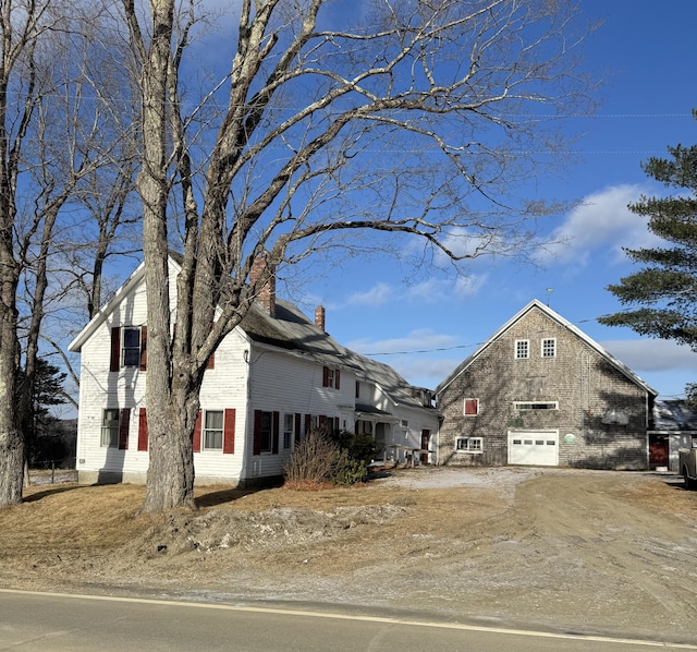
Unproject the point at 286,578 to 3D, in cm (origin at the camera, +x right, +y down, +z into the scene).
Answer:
(-86, 351, 1029)

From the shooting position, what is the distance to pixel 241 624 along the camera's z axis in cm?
714

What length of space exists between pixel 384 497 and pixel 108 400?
11.2 m

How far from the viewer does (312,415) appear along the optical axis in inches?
1110

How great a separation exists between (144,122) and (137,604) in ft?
32.4

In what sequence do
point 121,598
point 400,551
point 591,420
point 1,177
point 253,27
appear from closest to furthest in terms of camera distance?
point 121,598
point 400,551
point 253,27
point 1,177
point 591,420

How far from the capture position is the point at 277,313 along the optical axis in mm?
30766

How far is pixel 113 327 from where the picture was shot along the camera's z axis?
85.5ft

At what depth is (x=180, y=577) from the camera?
10.3 meters

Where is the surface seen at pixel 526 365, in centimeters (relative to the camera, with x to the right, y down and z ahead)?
(975, 218, 4041)

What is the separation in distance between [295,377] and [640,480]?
14.0 meters

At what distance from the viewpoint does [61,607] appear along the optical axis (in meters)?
7.91

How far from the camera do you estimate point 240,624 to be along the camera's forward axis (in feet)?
23.4

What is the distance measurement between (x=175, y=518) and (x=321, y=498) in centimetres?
707

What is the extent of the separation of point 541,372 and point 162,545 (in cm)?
3110

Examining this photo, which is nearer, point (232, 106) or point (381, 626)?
point (381, 626)

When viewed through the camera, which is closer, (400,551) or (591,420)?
(400,551)

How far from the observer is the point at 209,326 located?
49.0 ft

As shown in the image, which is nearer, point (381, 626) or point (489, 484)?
point (381, 626)

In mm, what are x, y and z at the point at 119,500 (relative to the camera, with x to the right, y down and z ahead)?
(-6134, 4677, 19750)

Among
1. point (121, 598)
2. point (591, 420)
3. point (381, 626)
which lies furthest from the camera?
point (591, 420)

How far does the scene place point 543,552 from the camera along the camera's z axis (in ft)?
39.2

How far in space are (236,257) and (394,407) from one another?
25.2 meters
